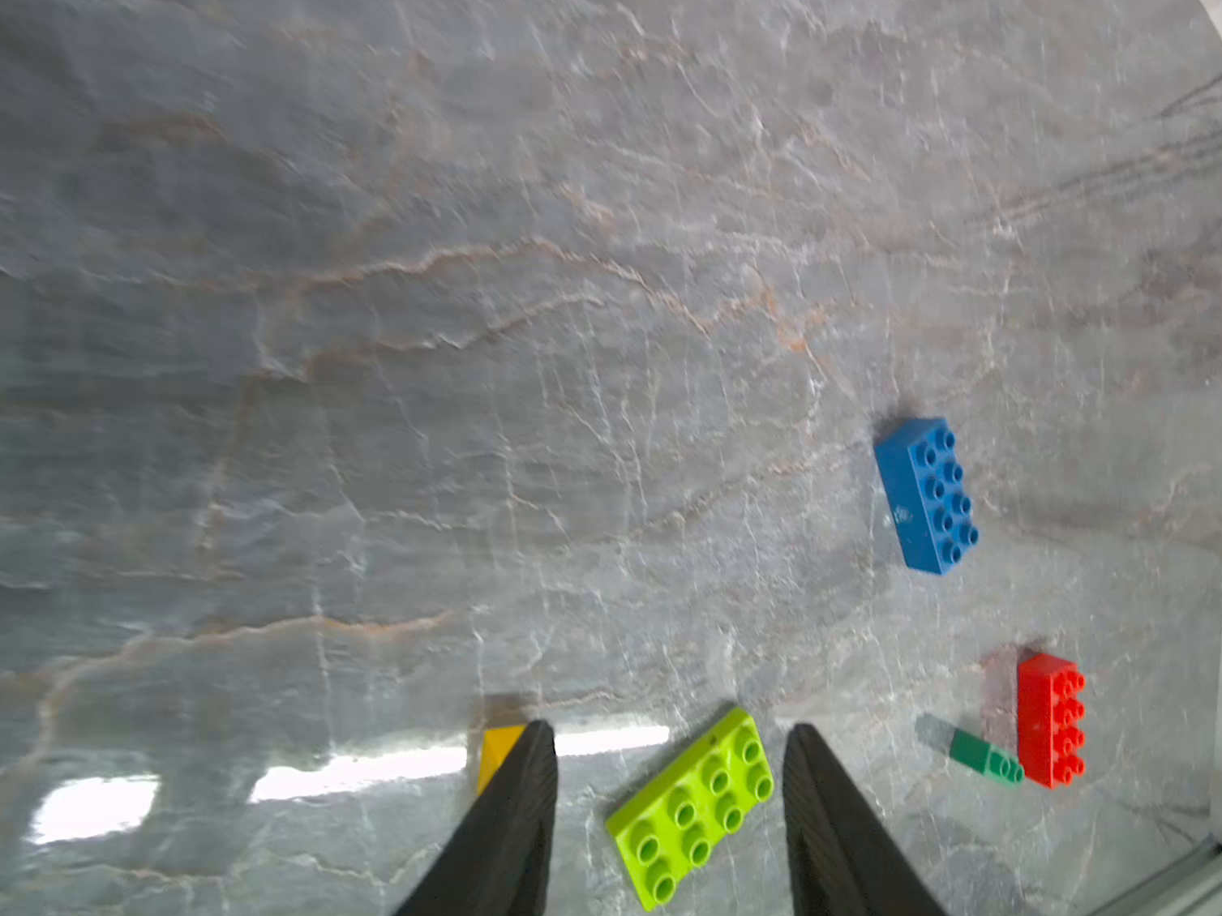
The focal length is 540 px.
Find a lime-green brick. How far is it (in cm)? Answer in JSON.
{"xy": [692, 805], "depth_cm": 19.2}
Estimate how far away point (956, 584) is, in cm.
30.0
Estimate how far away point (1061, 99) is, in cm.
35.9
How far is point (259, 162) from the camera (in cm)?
13.8
